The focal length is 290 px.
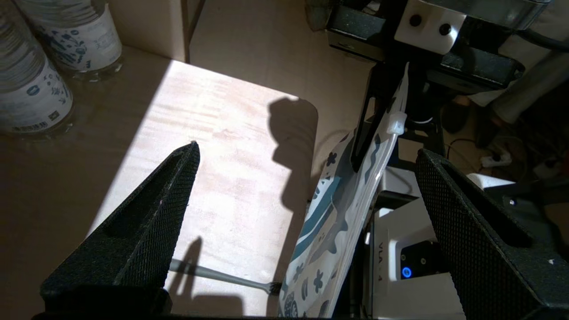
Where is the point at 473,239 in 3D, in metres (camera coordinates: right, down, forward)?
(0.054, 0.022, 0.083)

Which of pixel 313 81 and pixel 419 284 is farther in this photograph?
pixel 313 81

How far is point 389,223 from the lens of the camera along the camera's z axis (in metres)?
0.468

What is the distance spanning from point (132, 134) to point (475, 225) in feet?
1.066

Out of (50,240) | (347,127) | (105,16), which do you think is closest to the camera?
(50,240)

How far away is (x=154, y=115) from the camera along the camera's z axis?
33.1 centimetres

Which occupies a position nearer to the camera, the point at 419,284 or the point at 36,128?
the point at 36,128

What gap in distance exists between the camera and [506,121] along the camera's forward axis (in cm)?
159.8

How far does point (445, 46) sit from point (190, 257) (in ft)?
0.869

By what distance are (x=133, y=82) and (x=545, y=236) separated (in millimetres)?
452

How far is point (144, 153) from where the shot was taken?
30.9cm

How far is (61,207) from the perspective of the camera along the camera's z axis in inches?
10.59

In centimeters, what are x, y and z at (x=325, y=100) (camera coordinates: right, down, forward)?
(19.7, -31.3, 141.0)

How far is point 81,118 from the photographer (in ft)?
1.012

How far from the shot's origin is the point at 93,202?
0.910ft

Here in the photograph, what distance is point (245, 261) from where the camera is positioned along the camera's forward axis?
289 millimetres

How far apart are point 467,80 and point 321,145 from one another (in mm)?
1129

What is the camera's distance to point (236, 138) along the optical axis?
1.129 ft

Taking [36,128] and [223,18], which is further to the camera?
[223,18]

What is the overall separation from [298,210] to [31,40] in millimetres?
283

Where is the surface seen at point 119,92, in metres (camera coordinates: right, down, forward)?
(-0.190, -0.084, 0.331)

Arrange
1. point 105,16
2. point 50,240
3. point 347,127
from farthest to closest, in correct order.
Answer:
point 347,127
point 105,16
point 50,240

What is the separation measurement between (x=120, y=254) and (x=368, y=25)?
6.61 inches
